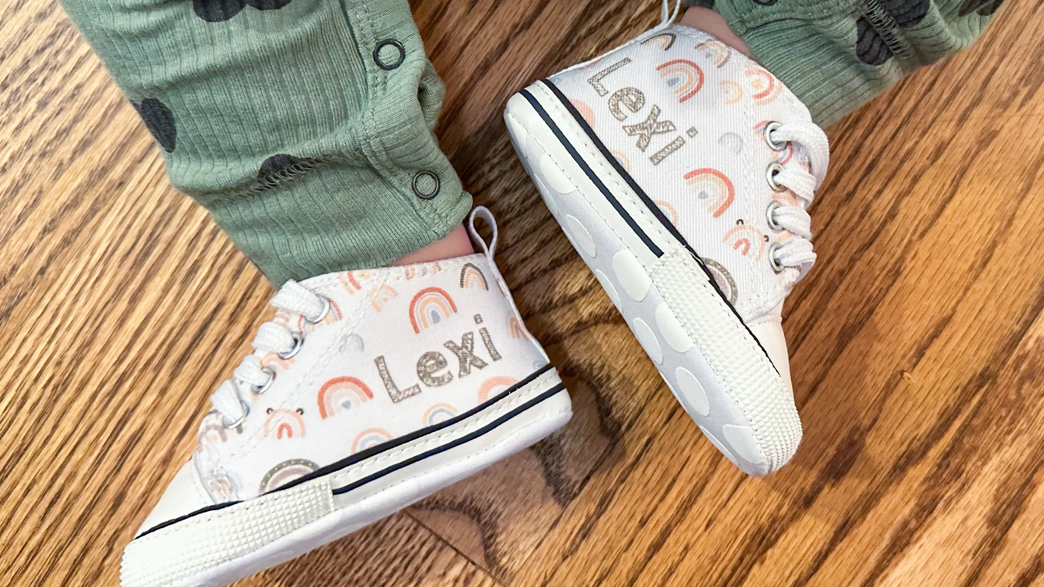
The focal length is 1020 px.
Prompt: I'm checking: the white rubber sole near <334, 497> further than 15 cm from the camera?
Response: yep

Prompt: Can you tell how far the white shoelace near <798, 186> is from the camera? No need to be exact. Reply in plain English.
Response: Looks like 25 cm.

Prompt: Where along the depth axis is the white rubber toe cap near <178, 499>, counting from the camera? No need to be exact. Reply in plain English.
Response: The white rubber toe cap near <178, 499> sits about 24 cm away.

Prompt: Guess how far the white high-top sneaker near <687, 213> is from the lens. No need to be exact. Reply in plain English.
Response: It's about 25 cm away.

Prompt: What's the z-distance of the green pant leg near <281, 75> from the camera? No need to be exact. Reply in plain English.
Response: Maybe 23 cm.

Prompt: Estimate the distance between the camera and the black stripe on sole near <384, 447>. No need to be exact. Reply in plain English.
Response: About 24 cm from the camera.

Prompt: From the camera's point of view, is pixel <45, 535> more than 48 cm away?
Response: nope

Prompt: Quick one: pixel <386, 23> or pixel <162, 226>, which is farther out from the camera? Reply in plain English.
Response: That would be pixel <162, 226>.

